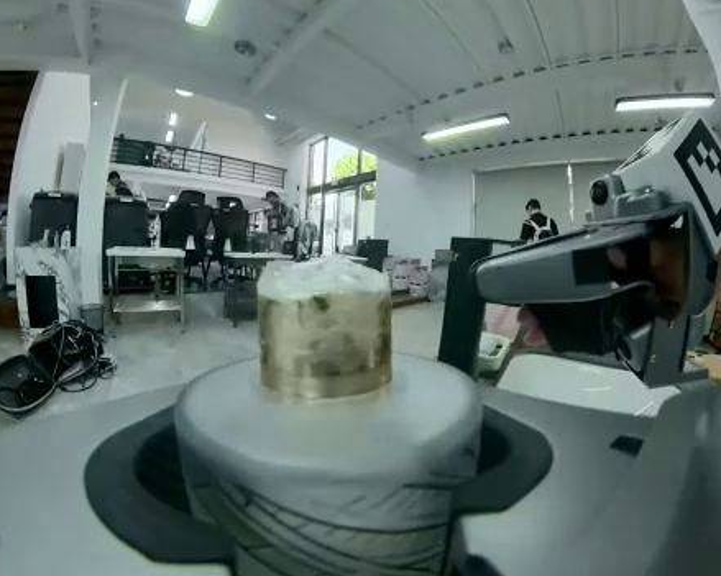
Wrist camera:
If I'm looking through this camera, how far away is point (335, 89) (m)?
2.77m

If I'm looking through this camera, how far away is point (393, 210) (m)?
6.13m

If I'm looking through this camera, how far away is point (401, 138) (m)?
4.36m

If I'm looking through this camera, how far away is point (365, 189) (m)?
6.58m

